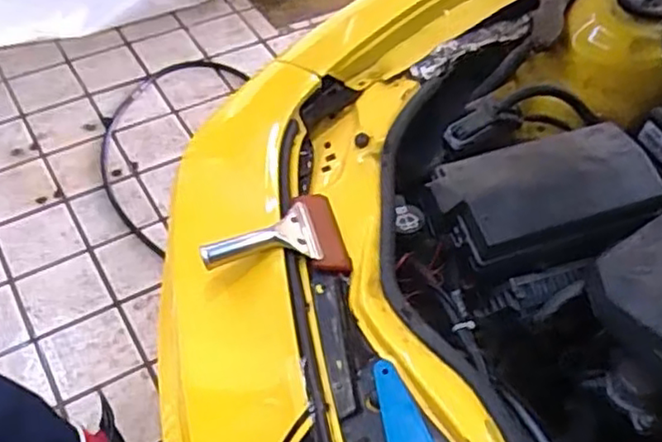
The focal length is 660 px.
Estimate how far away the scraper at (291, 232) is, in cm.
75.4
